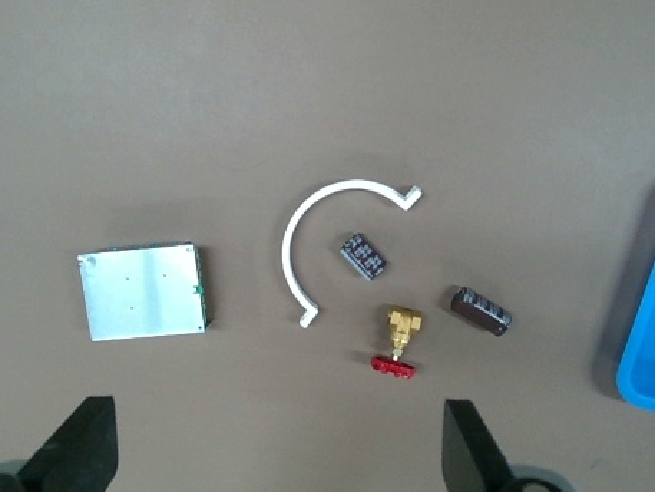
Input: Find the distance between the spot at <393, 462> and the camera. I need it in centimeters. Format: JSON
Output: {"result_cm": 68.0}
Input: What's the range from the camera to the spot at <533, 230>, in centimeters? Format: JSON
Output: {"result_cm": 63.0}
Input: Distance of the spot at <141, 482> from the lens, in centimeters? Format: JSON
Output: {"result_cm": 68.7}
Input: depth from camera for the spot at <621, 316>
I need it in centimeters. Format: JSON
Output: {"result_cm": 64.6}
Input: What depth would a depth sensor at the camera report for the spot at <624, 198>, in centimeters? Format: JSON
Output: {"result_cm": 62.3}
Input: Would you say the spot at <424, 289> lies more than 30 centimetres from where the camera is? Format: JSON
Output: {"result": true}
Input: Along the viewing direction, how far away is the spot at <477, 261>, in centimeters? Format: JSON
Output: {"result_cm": 63.7}
